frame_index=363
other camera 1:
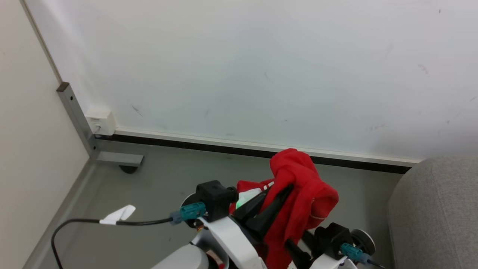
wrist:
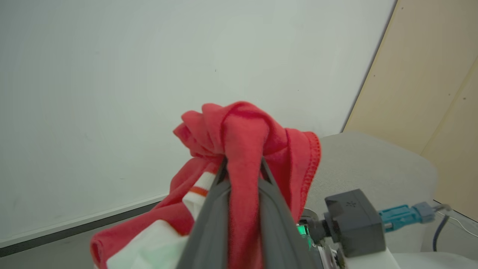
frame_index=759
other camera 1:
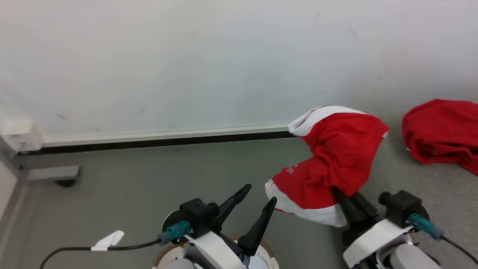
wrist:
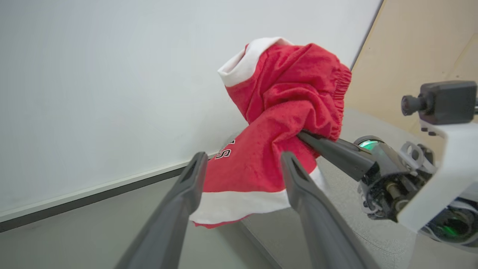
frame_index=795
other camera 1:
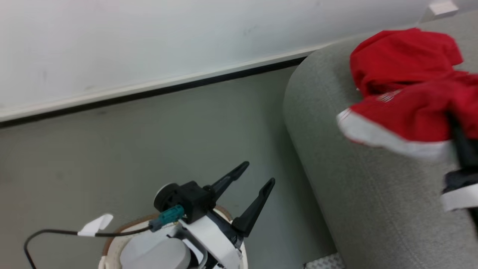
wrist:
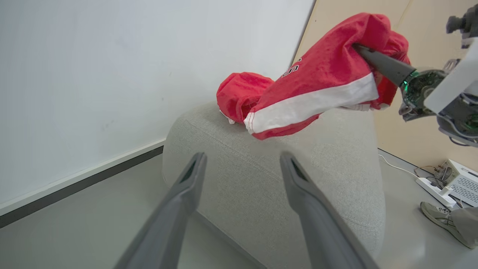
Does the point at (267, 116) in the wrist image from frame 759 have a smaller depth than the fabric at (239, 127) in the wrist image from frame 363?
no

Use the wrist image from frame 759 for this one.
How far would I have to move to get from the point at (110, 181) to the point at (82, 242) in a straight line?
19.9 cm

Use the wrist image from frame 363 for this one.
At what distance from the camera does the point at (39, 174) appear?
48.5 cm

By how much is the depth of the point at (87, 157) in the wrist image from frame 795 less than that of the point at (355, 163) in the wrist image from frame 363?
19.1 cm

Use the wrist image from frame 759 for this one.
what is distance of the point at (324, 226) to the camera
6.3 cm

